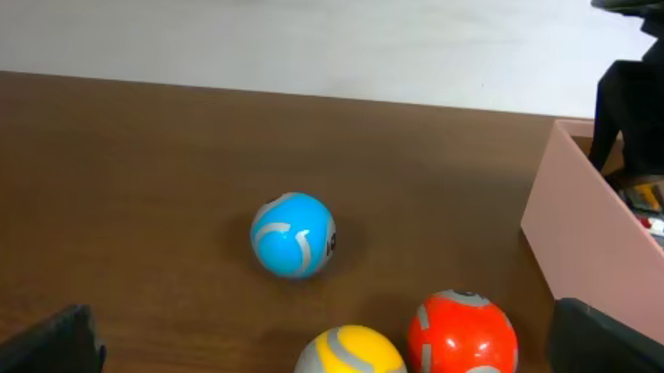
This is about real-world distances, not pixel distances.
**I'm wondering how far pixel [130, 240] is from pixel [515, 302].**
The distance separating pixel [515, 302] and pixel [130, 240] is roughly 29.6 centimeters.

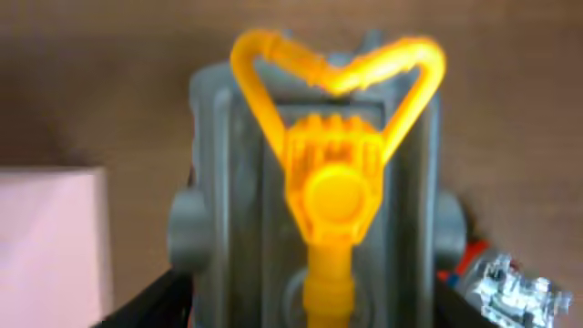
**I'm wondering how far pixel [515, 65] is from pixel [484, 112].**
The distance separating pixel [484, 112] and pixel [515, 65] is roughly 4.1 centimeters.

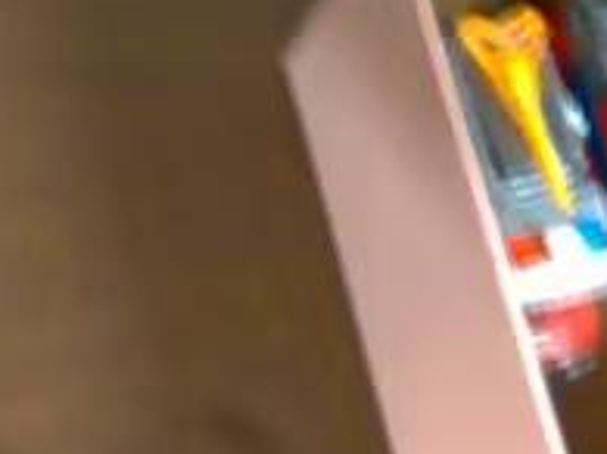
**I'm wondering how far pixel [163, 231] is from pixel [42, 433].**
The distance separating pixel [42, 433] and pixel [163, 231] is roughly 7.7 centimeters.

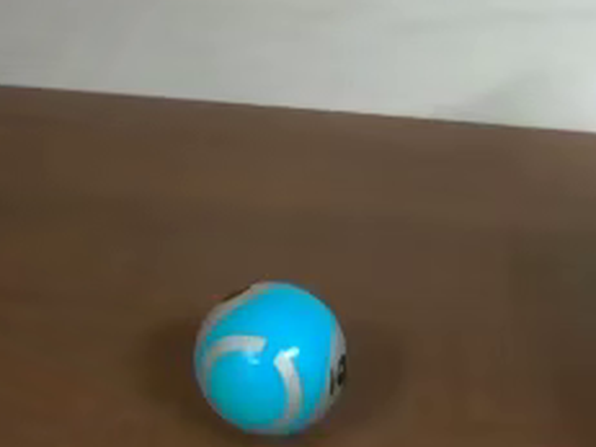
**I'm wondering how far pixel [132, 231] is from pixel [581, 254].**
The distance separating pixel [581, 254] and pixel [132, 231] is roughly 25.7 centimeters.

